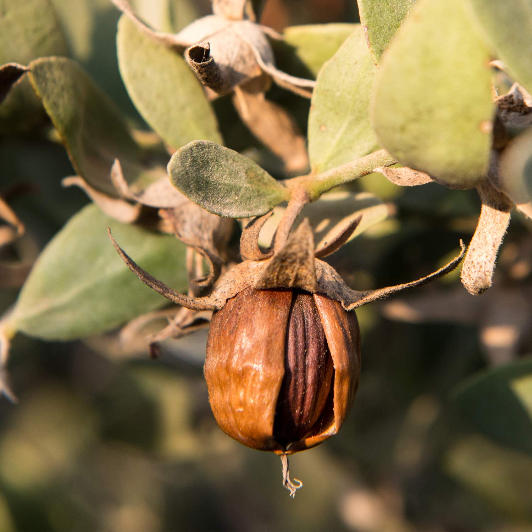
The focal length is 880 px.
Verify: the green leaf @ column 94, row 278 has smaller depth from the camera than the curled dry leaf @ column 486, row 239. no
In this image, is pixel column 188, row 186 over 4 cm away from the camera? yes
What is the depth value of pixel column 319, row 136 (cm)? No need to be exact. about 10 cm
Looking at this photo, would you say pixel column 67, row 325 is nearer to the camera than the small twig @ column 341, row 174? no
